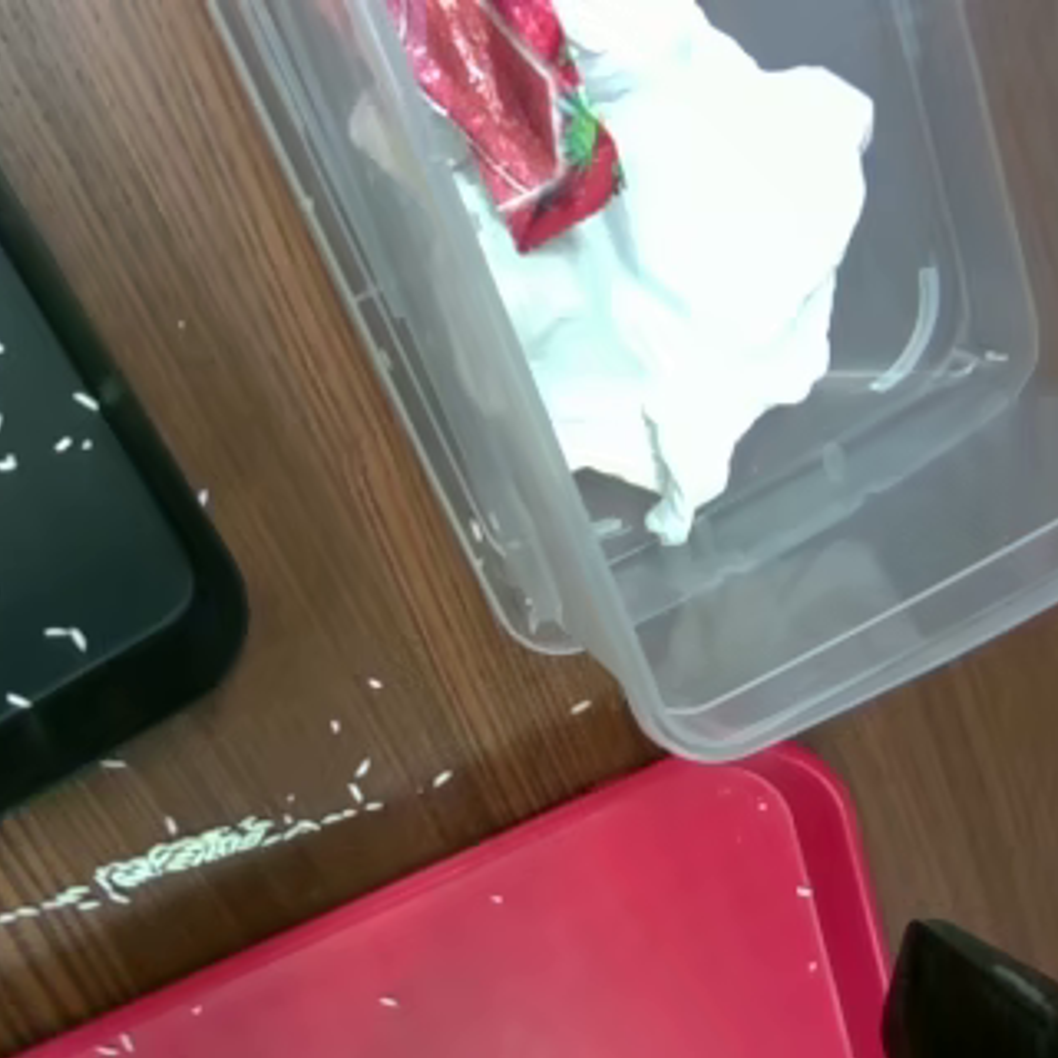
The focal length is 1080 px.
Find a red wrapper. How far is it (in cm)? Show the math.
Pixel: (514, 120)
Edge pixels: (459, 127), (579, 72)
Span in the image = sqrt((579 - 459)^2 + (127 - 72)^2) = 132 px
Physical span: about 2.9 cm
Depth = focal length * physical span / span in the image = 1080 * 2.9 / 132 = 23.7 cm
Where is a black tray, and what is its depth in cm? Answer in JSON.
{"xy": [94, 646], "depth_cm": 29.0}
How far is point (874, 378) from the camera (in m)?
0.320
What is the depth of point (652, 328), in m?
0.284
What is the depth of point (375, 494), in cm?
30.1
